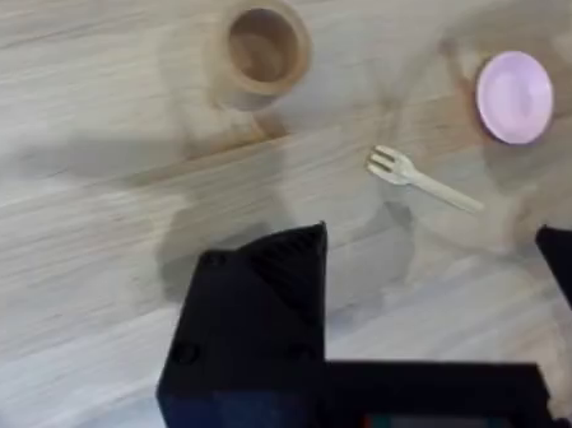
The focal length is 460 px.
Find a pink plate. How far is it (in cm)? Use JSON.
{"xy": [515, 88], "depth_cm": 40.6}
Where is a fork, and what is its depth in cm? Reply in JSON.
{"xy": [390, 166], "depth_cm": 36.8}
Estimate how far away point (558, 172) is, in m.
0.430
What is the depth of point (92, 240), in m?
0.297
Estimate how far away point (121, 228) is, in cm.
30.3
